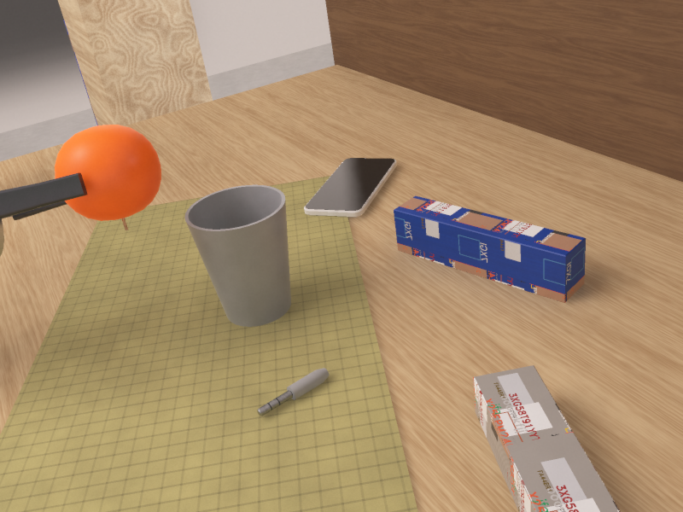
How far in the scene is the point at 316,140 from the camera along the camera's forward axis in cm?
104.9

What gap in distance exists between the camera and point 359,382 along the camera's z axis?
22.04 inches

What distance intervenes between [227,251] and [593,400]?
30.8 cm

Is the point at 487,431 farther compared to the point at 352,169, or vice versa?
the point at 352,169

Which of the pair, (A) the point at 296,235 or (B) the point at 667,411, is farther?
(A) the point at 296,235

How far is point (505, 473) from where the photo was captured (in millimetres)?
454

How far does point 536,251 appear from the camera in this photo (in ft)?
2.01

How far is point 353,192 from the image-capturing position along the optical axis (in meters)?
0.85

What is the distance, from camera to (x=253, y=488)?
0.48 meters

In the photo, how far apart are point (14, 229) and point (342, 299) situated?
49.8cm

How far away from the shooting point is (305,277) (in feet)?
2.33

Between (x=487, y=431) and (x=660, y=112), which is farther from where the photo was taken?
(x=660, y=112)

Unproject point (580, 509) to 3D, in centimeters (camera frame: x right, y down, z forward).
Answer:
(13.1, 13.9, 39.4)

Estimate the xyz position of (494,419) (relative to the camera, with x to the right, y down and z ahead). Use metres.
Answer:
(0.099, 0.106, 0.462)

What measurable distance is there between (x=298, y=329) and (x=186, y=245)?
23.4 centimetres

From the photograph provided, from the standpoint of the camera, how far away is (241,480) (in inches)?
19.22

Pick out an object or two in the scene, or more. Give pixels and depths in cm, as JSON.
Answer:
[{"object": "cup", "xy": [245, 251], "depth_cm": 59.8}, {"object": "box", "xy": [493, 247], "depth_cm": 64.4}, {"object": "plug", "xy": [296, 390], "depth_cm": 54.7}, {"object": "phone", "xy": [351, 188], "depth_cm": 85.9}]

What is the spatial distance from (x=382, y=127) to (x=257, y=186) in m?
0.44
